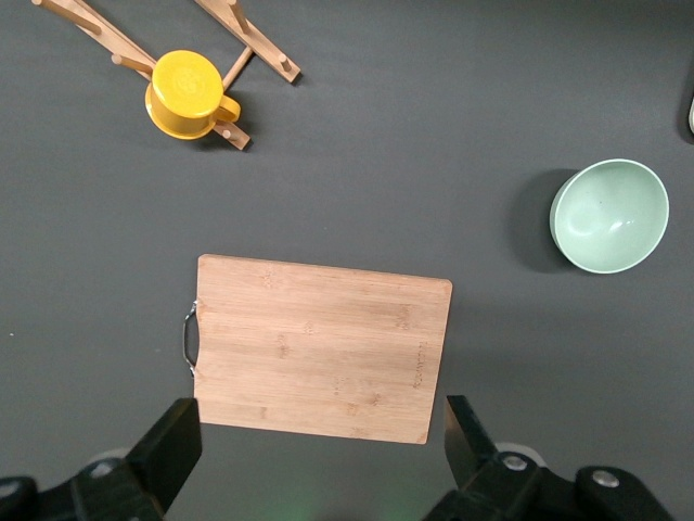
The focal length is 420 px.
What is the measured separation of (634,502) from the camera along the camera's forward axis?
0.090 meters

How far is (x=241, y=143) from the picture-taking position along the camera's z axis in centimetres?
50.6

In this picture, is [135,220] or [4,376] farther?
[4,376]

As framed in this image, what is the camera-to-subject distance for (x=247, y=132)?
1.701 feet

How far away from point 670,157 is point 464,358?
0.365 m

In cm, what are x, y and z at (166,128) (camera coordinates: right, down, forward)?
(-20.3, -15.0, 46.1)

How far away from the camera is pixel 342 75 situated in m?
0.506

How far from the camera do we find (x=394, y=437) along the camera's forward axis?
1.934 feet

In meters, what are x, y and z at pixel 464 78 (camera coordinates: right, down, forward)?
(0.139, -0.226, 0.507)

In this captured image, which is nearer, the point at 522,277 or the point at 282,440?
the point at 522,277

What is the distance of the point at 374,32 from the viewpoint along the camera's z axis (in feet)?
1.628

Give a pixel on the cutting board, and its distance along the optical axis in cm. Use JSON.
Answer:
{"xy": [320, 347], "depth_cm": 56.2}

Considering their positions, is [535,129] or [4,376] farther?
[4,376]

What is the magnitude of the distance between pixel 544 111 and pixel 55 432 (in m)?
0.794

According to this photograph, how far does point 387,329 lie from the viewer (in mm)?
556

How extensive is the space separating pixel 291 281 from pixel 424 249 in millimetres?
178

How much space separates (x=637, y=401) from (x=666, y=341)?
0.094m

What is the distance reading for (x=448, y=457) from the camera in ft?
0.478
